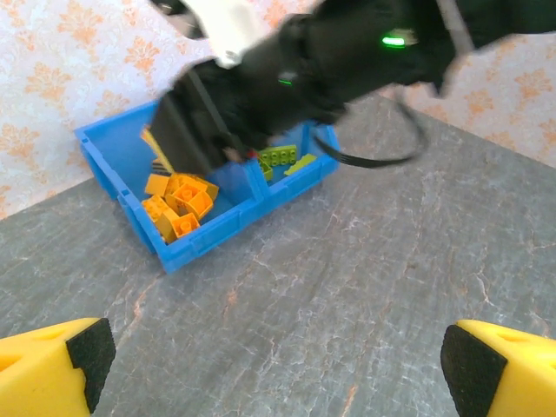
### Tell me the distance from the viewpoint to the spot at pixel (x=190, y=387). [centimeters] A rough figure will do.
~35 cm

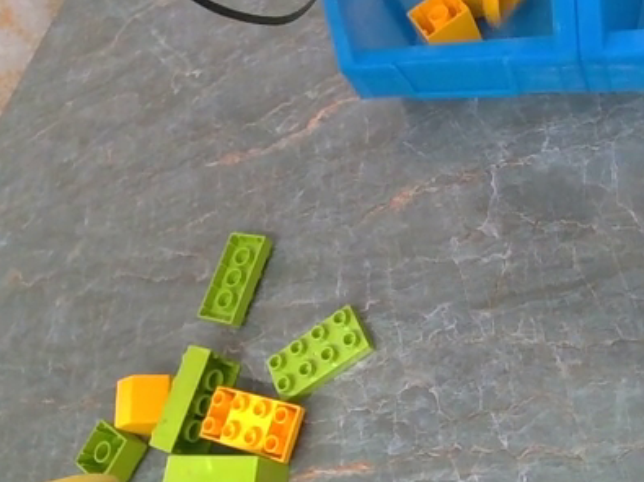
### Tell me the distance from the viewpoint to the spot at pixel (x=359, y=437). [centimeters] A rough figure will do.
~35 cm

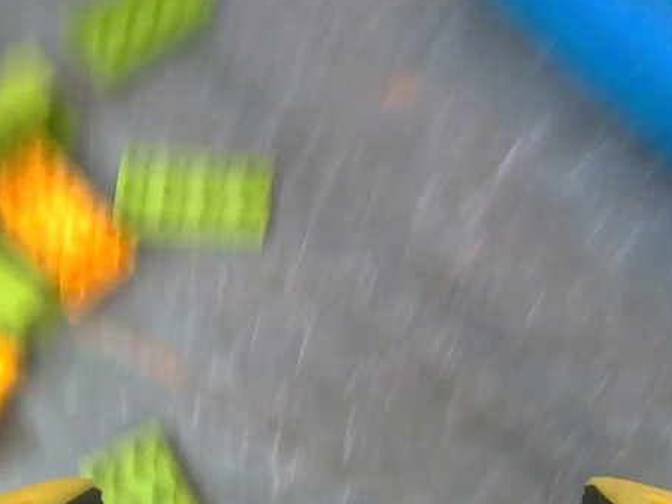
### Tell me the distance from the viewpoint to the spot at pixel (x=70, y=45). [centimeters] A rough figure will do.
~28 cm

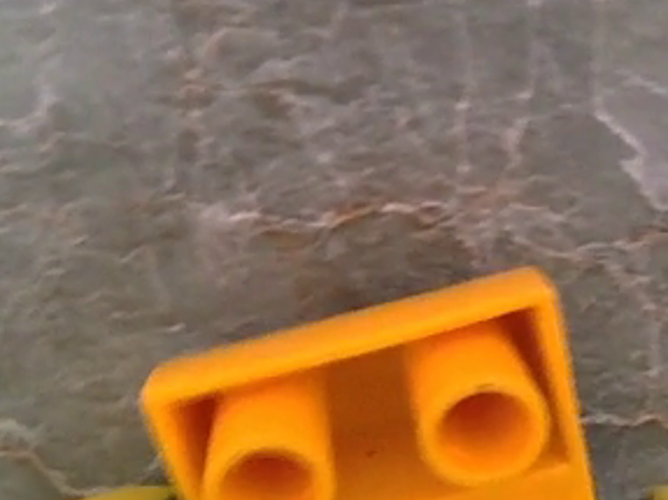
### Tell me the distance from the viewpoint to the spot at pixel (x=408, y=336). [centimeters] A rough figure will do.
~7 cm

